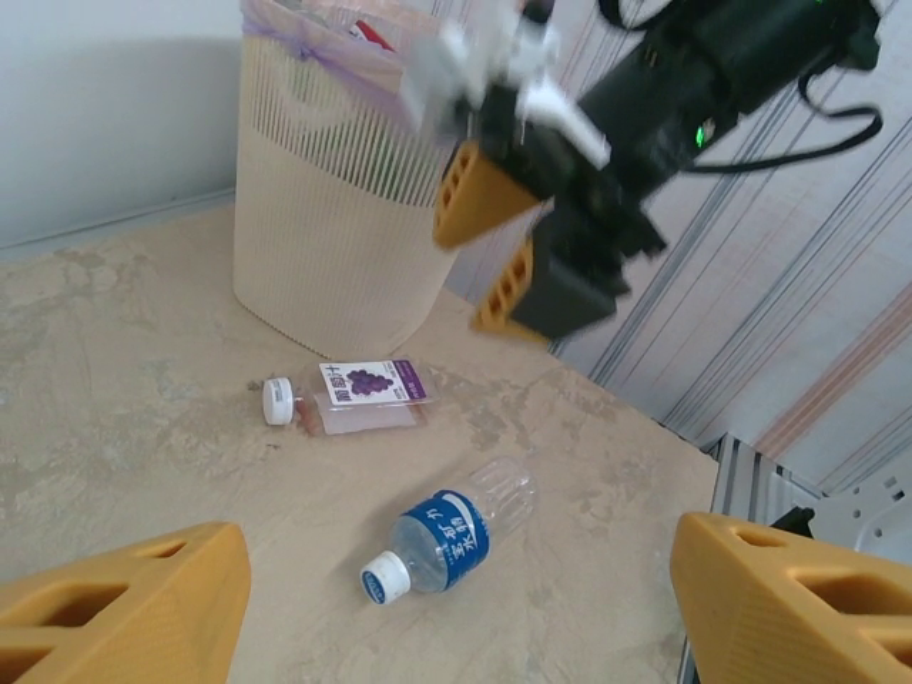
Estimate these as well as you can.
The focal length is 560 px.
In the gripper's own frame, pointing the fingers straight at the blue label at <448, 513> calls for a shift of 4 mm to the left and 220 mm down.
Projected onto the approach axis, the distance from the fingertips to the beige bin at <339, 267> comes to 402 mm.
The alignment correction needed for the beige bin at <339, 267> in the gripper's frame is 102 mm to the left and 88 mm down.
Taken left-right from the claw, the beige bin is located 102 mm to the left.
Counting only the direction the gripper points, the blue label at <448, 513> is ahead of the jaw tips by 238 mm.
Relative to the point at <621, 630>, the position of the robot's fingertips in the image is higher.
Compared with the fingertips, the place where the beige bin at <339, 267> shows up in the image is higher.
